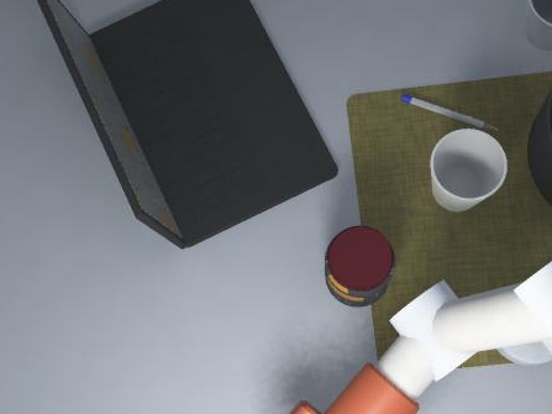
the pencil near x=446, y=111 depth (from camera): 1.104 m
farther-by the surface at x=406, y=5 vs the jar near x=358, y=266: 0.196 m
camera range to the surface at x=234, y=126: 1.111 m
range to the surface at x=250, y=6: 1.151 m
